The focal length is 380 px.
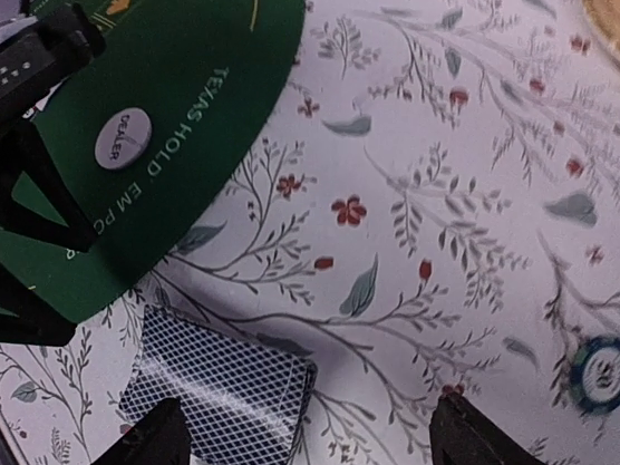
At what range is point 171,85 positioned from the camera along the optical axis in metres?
0.238

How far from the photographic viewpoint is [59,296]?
0.210 m

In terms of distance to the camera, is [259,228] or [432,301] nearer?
[432,301]

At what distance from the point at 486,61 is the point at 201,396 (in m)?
0.240

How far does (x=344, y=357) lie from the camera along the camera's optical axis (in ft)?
0.560

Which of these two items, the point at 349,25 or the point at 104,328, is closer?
the point at 104,328

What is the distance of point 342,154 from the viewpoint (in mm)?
200

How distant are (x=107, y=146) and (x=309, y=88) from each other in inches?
5.56

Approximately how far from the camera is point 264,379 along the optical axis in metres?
0.152

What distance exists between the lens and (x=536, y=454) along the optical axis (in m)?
0.137

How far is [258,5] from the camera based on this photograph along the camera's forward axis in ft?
0.810

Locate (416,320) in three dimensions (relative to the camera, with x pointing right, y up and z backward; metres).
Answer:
(0.049, -0.041, -0.169)

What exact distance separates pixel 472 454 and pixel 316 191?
15.2cm

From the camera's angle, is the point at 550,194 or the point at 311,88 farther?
the point at 311,88

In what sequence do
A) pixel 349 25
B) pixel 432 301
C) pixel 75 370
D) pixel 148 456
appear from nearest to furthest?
pixel 148 456 → pixel 432 301 → pixel 75 370 → pixel 349 25

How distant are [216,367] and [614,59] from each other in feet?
1.004

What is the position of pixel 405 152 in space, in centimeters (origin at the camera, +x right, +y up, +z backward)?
(5.0, 4.2, -19.3)

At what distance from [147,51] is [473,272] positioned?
10.79 inches

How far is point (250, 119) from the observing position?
21.6 cm

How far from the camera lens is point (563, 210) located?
16.7 centimetres

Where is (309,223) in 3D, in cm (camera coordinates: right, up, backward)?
(0.0, 0.5, -19.3)

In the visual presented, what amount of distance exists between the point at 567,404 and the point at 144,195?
0.847ft

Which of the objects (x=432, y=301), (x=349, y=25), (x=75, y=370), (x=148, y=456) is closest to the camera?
(x=148, y=456)
